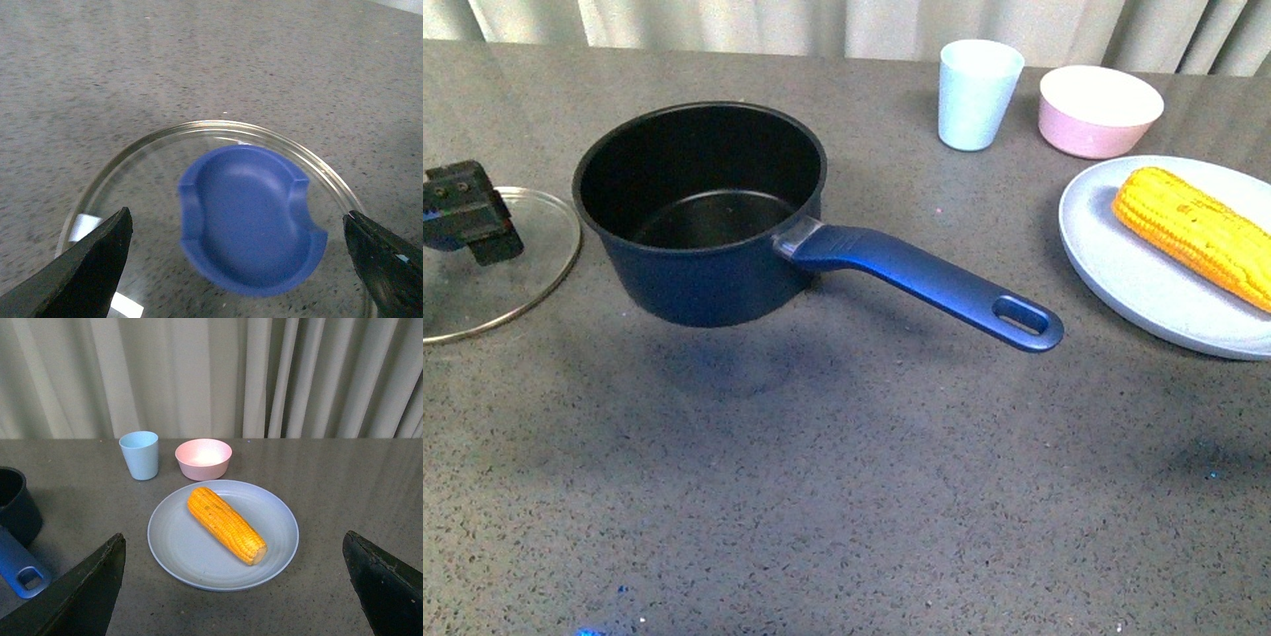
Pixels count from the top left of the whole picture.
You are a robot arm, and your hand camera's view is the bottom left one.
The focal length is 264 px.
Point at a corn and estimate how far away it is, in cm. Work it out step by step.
Pixel: (228, 524)
Edge pixels: (215, 537), (238, 513)
Size in pixels = sqrt((238 - 215)**2 + (537 - 513)**2) = 33 px
Real size ~ 4.7 cm
Depth = focal length * real size / size in pixels = 264 * 4.7 / 33 = 37.6 cm
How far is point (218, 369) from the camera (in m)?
0.61
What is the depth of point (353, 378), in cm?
64.5
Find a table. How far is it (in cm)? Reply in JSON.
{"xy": [344, 497], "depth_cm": 49.4}
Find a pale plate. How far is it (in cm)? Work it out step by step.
Pixel: (172, 550)
Edge pixels: (146, 535), (299, 535)
Size in pixels = 299 - 146 = 153 px
Real size ~ 21.7 cm
Depth = focal length * real size / size in pixels = 264 * 21.7 / 153 = 37.4 cm
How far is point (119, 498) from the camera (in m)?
0.50
